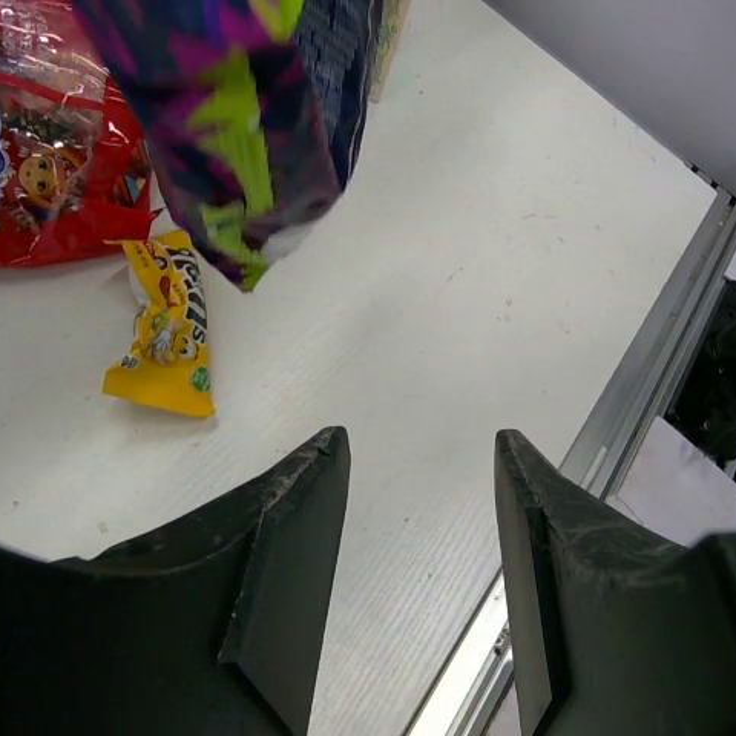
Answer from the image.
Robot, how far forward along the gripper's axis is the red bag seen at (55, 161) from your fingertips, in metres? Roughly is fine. Estimated 0.25 metres.
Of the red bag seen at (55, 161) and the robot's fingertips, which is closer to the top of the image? The red bag seen at (55, 161) is closer to the top edge than the robot's fingertips.
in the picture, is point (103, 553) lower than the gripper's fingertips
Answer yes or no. Yes.
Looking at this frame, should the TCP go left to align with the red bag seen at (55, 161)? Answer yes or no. Yes.
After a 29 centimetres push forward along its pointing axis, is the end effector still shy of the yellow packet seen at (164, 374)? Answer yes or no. No.
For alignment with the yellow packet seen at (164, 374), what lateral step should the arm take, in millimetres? Looks like 158 millimetres left.
